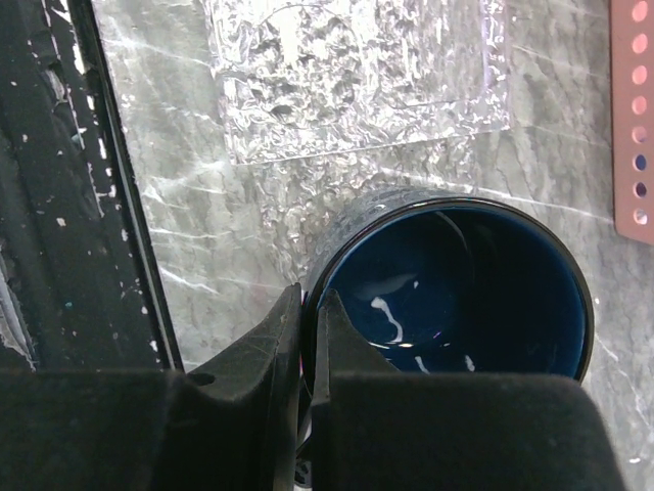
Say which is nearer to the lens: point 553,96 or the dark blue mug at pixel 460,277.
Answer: the dark blue mug at pixel 460,277
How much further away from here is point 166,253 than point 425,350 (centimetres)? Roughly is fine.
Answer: about 3 centimetres
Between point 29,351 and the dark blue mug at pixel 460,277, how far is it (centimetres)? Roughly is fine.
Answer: about 22 centimetres
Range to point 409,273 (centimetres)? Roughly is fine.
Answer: about 20 centimetres
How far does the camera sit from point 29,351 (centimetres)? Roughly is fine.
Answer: about 22 centimetres
